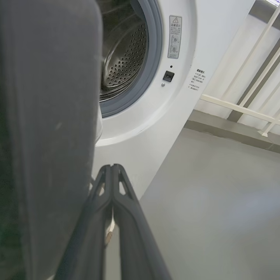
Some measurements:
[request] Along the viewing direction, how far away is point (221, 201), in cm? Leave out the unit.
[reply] 88.6
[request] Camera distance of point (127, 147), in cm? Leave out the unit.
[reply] 52.6
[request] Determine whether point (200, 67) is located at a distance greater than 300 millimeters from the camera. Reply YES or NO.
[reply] YES
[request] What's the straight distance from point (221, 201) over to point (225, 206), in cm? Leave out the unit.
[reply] 2.7
